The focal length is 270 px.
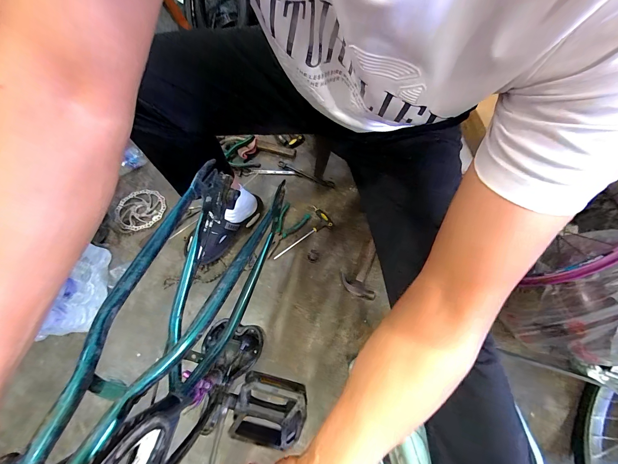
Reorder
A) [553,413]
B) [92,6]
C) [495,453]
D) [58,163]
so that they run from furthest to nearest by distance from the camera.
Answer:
[553,413]
[495,453]
[58,163]
[92,6]

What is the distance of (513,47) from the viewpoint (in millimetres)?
161

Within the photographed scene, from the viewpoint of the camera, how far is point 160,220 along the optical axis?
862 millimetres

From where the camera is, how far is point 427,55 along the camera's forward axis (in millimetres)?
195

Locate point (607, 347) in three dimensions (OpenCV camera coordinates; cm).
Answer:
(51.6, 20.0, 46.1)

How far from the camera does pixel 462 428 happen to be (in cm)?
42.2

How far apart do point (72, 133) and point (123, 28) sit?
0.08 metres

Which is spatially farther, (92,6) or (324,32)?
(324,32)

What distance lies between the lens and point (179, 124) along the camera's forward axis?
1.536ft

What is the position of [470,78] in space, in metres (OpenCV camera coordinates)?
(0.118, -0.112, 0.194)

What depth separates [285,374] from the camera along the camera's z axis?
26.73 inches

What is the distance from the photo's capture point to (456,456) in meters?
0.41

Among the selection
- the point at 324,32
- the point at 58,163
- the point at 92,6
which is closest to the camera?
the point at 92,6

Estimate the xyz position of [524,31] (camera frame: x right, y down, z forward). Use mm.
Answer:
(125, -116, 154)

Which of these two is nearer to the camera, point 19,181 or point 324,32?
point 19,181

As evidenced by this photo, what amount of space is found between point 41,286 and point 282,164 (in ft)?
2.55

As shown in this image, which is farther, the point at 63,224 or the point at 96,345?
the point at 96,345

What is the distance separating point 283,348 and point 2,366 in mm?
572

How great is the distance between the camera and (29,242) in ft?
0.63

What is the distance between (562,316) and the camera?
526 millimetres

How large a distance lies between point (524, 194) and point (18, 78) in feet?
1.14

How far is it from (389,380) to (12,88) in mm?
371

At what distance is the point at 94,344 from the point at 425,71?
1.261 feet
